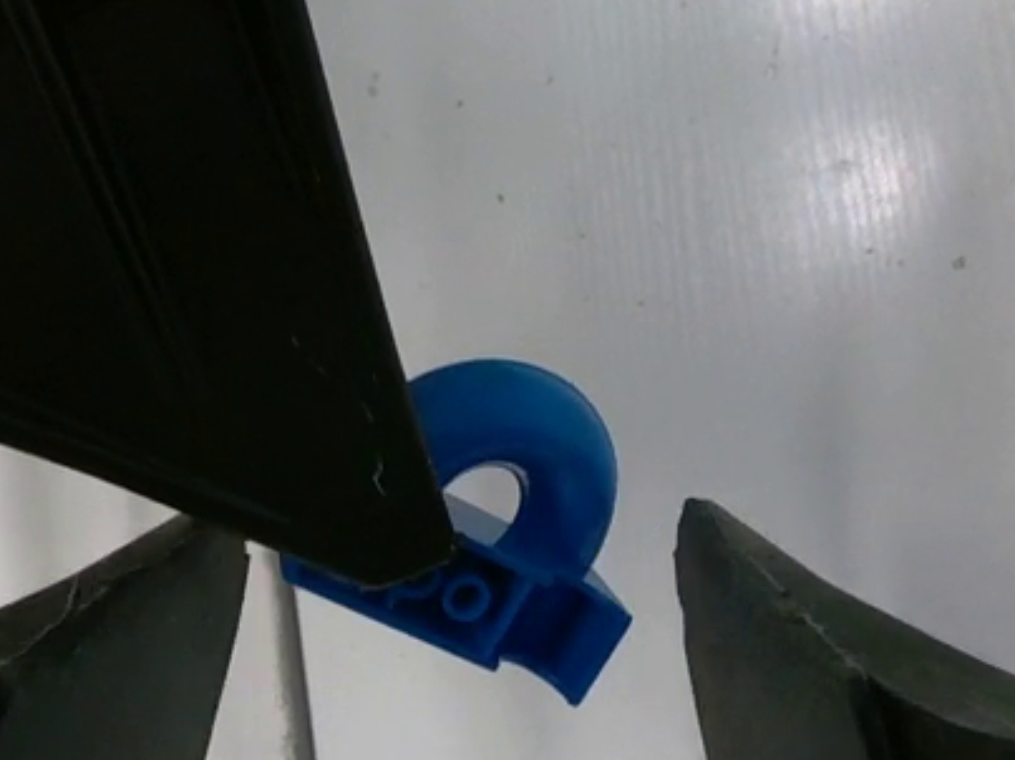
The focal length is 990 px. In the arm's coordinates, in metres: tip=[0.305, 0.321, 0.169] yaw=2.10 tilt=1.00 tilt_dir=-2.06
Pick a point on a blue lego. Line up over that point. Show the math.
Blue lego: pixel (512, 529)
Where the gripper would land: (842, 434)
Error right in the image ~ 0.016 m (measured parallel to the ground, though from here the point appears left of the landing spot)
Error up in the image ~ 0.002 m
Image right, in the arm's axes = (cos(yaw), sin(yaw)) = (cos(2.10), sin(2.10)) = (-0.505, 0.863)
Image up, in the arm's axes = (-sin(yaw), cos(yaw)) = (-0.863, -0.505)
Move = error right * image right + error up * image up = 0.016 * (-0.505, 0.863) + 0.002 * (-0.863, -0.505) = (-0.010, 0.013) m
Goal = tip + move = (0.305, 0.321) + (-0.010, 0.013) = (0.295, 0.334) m
Length of the move = sqrt((-0.010)**2 + 0.013**2) = 0.016 m
Lined up already (within 0.02 m)? 0.016 < 0.02, so yes
